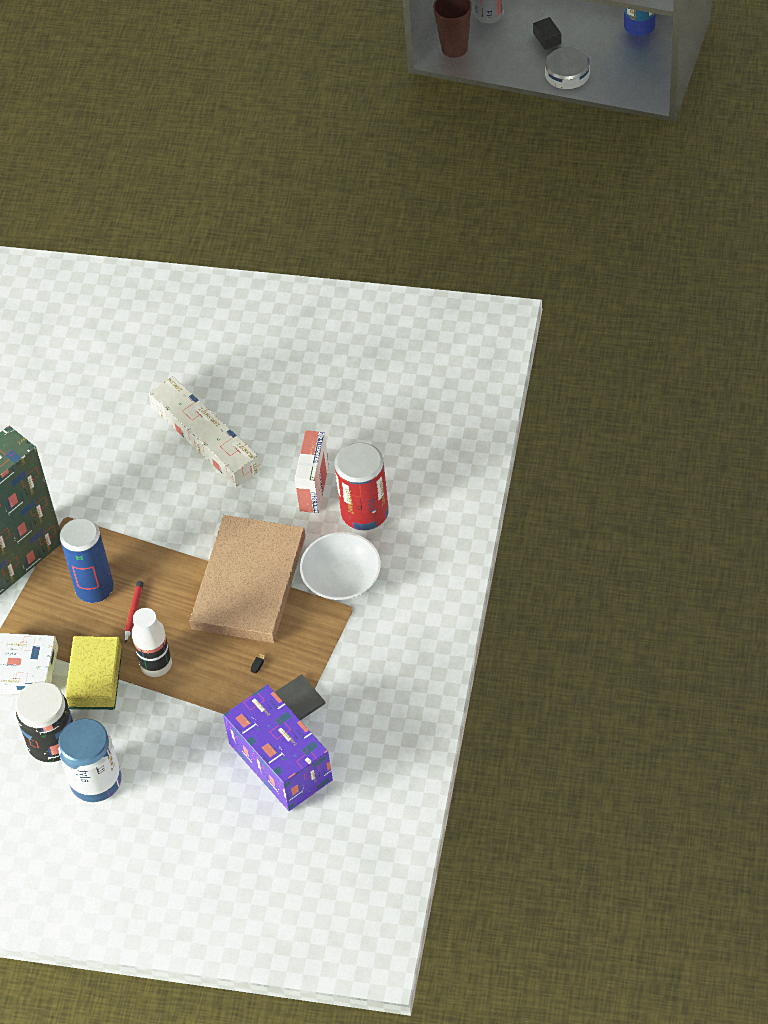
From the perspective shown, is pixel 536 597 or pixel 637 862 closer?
pixel 637 862

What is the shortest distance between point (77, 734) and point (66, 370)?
685 millimetres

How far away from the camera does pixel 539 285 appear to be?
466.3 centimetres

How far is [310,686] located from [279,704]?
4.07 inches

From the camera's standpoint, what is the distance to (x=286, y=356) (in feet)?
12.293

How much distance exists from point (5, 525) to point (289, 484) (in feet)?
1.346

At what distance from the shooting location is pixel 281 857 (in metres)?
3.284

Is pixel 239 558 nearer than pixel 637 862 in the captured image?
Yes

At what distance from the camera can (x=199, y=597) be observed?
3.488m

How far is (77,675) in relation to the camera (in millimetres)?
3417

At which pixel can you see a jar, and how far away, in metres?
(42, 719), 3.301 metres

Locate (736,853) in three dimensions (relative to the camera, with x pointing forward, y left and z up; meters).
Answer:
(3.993, -0.542, -0.525)

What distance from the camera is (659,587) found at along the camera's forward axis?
4279 mm

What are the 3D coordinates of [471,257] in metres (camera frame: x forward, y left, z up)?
(4.711, -0.159, 0.461)

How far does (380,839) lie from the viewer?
3.290 meters

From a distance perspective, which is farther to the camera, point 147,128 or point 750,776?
point 147,128

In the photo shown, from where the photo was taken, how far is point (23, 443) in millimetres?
3403

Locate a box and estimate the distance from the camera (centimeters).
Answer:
(311, 471), 353.0 centimeters

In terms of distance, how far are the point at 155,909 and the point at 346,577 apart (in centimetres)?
53.9
